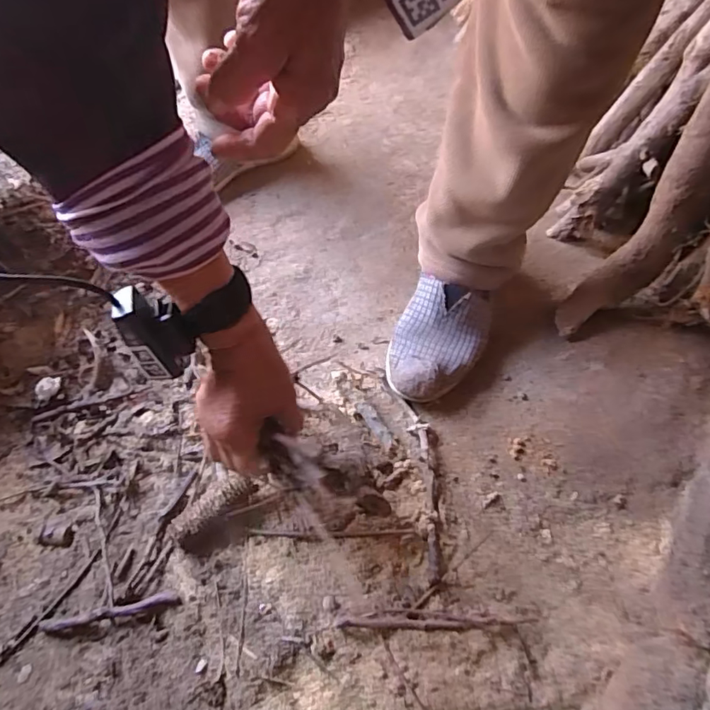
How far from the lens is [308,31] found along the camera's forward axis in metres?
0.25

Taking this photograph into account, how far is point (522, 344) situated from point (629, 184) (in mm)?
249

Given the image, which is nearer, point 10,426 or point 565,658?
point 565,658

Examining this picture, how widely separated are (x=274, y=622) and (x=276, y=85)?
0.38 m

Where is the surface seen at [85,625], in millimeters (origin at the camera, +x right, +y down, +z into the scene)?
(-220, 220, 427)

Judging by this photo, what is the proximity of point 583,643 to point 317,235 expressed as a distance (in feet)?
1.68

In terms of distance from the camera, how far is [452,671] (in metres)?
0.39

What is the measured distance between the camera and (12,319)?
614mm

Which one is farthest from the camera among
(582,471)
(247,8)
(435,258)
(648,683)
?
(435,258)

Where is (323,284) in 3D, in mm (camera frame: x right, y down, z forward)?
(-38, -84, 627)

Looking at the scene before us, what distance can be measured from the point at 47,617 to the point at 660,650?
47.7 centimetres

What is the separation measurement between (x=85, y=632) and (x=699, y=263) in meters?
0.64

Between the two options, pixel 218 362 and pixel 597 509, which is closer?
pixel 218 362

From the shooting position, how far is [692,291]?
0.51 m

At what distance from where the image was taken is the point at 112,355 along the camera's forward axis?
21.76 inches

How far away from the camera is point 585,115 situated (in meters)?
0.38

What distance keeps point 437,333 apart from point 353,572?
0.776 ft

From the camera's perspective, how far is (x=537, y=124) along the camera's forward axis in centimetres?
40.0

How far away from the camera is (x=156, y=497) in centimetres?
48.0

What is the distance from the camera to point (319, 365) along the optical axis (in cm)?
56.0

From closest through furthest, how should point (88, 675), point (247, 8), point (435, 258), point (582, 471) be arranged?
1. point (247, 8)
2. point (88, 675)
3. point (582, 471)
4. point (435, 258)

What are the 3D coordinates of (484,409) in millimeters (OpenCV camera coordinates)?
(129, 55, 524)

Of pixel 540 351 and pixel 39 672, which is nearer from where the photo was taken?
pixel 39 672
